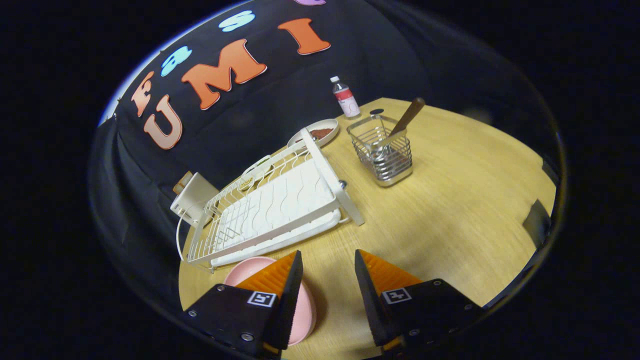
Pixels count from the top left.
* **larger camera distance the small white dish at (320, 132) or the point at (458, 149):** the small white dish at (320, 132)
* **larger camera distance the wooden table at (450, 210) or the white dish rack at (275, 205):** the white dish rack
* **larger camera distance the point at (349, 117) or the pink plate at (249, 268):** the point at (349, 117)
